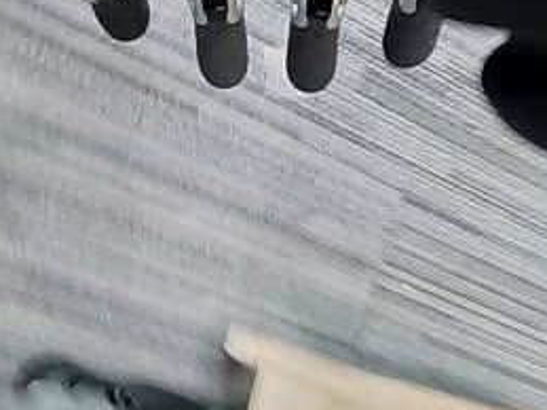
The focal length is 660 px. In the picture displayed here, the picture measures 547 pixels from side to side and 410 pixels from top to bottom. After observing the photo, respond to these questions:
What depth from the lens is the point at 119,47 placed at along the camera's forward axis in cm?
55.8

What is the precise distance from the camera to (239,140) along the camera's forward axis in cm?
60.4

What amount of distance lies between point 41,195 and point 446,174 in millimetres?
402

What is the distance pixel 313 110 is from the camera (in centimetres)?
63.2

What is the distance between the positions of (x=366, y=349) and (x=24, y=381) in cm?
31.4

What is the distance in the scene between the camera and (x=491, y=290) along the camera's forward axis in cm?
71.9

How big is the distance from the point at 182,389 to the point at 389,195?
10.68 inches

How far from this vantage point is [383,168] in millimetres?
664

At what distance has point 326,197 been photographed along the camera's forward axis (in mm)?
640

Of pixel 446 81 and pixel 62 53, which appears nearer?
pixel 62 53

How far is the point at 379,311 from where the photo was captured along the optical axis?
2.180 feet

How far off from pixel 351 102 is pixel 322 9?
1.588ft

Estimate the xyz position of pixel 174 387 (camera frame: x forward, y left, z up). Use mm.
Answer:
(587, 86, -158)

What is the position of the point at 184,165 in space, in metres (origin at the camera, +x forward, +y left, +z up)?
(0.585, 0.079, 0.035)

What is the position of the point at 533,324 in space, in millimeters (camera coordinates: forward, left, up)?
(743, -288, -131)

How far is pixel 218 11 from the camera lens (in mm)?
168

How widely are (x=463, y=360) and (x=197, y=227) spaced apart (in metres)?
0.324

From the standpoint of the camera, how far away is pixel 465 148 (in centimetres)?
70.3

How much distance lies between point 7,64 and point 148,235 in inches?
7.13
